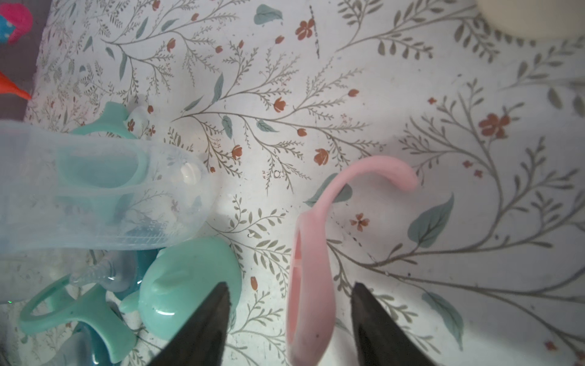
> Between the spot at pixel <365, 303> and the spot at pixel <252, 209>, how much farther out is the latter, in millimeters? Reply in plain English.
It's 84 millimetres deeper.
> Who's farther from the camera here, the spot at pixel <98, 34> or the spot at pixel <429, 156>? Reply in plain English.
The spot at pixel <98, 34> is the more distant one.
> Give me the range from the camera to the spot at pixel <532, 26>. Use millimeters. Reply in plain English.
The spot at pixel <532, 26> sits about 98 millimetres away.
